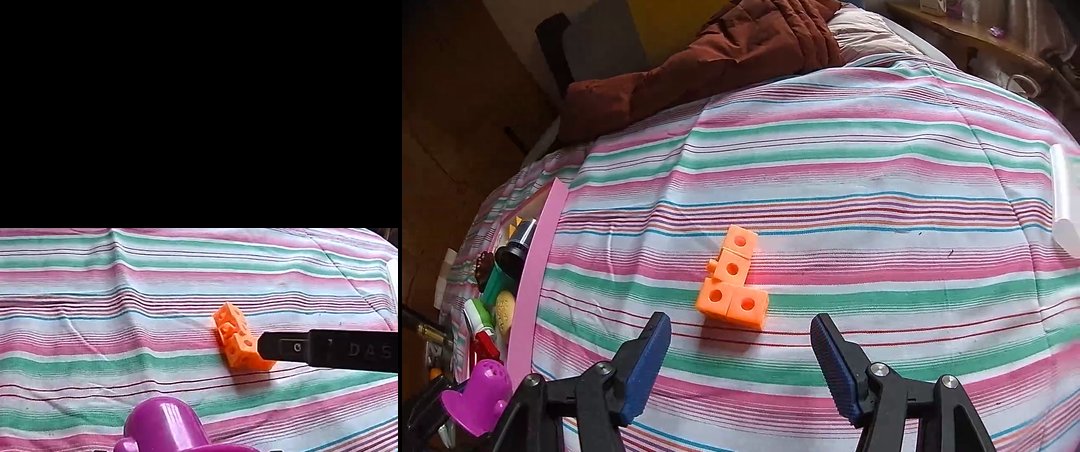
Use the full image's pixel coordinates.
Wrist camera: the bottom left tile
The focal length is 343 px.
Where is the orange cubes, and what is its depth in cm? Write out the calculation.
Pixel: (239, 342)
Edge pixels: (221, 353), (252, 333)
Span in pixels = √((252 − 221)² + (353 − 333)²) = 37 px
True span ≈ 3.0 cm
Distance = focal length × true span ÷ span in pixels = 343 × 3.0 ÷ 37 = 27.8 cm
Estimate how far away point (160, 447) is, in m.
0.099
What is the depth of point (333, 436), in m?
0.248
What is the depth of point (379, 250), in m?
0.578
